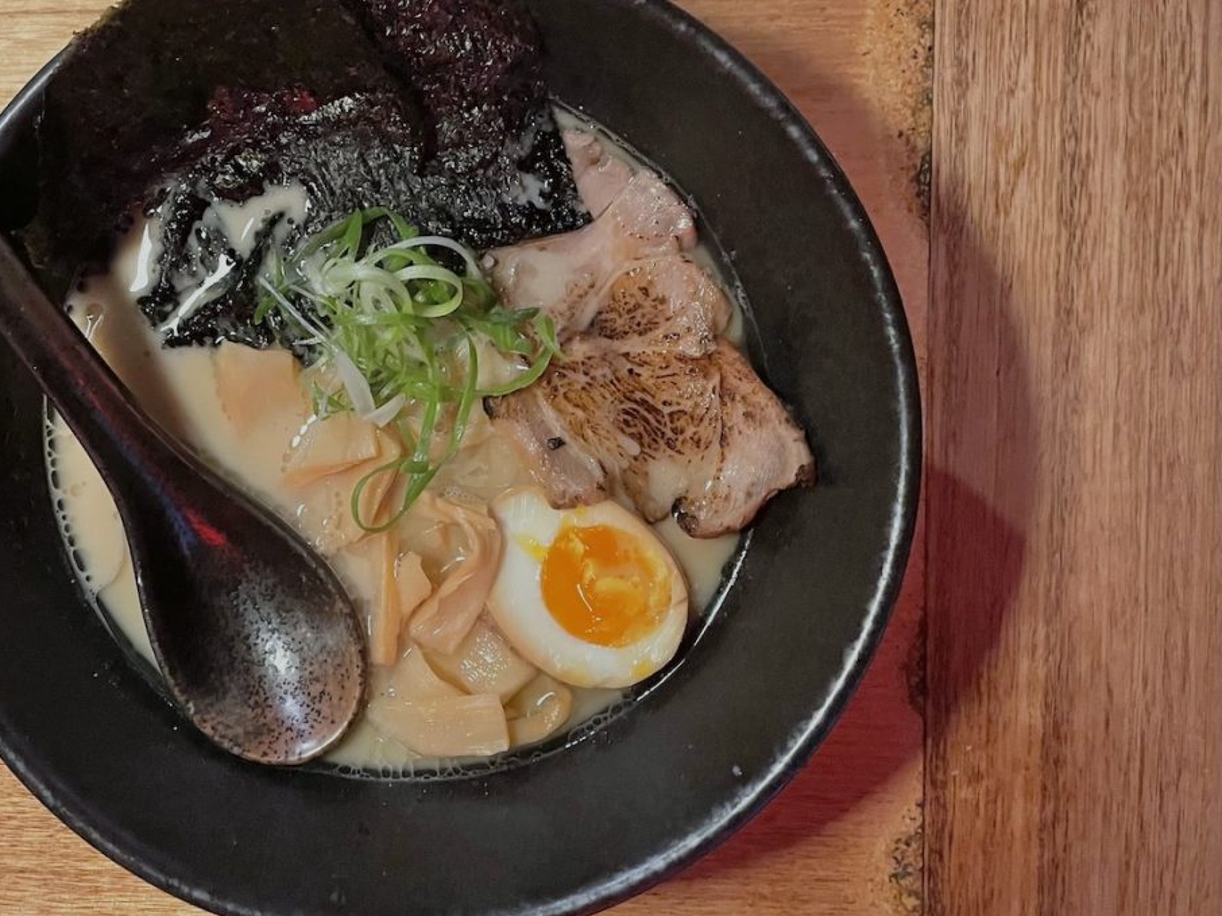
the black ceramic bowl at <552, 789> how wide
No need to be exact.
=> roughly 21 cm
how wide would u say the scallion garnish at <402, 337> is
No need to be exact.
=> roughly 5 cm
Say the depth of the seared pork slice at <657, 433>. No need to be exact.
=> roughly 37 cm
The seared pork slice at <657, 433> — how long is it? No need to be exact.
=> roughly 7 cm
